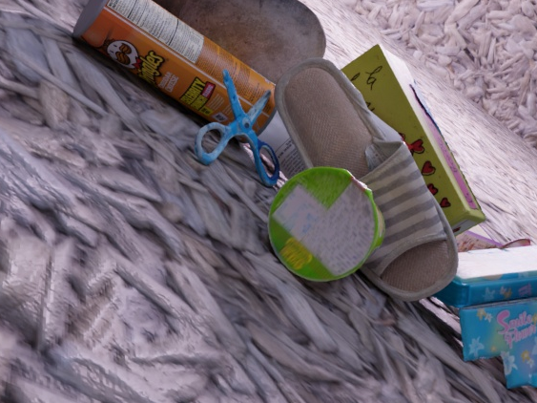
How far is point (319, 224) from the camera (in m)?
0.751
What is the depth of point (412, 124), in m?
0.939
